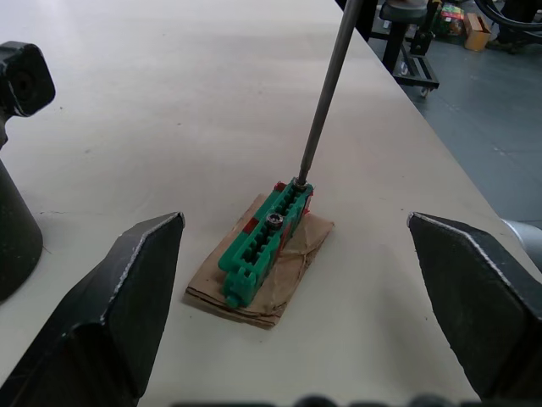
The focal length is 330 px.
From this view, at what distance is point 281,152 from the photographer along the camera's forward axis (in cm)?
15.1

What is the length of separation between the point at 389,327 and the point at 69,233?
0.104 metres

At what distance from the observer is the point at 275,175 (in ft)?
0.456

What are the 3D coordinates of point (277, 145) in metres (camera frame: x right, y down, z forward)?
(0.004, -0.026, 0.155)

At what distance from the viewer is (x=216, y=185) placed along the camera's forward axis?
0.433 ft

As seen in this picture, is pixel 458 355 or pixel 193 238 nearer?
pixel 458 355

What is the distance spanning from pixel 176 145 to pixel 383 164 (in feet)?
0.303

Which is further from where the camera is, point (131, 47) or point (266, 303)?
point (131, 47)

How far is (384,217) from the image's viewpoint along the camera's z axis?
123mm

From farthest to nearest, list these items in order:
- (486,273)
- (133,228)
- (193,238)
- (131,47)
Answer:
(131,47)
(193,238)
(133,228)
(486,273)

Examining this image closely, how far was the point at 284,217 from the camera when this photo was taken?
0.103 m

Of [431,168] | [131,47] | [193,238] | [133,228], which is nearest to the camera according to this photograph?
[133,228]

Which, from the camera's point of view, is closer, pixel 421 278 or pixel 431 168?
pixel 421 278

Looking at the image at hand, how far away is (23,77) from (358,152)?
126 mm

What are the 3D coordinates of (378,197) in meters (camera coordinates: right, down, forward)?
(0.042, -0.002, 0.131)

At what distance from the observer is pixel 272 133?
162 mm

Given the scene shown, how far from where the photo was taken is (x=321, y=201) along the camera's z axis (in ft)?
0.419

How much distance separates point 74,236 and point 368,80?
19.2 cm

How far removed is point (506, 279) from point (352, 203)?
6.9 centimetres

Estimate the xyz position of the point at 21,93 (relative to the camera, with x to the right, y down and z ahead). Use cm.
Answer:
(-5.1, -2.2, 6.8)

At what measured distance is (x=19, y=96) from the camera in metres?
0.068

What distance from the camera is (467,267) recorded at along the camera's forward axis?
0.071m

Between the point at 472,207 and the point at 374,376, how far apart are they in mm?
83
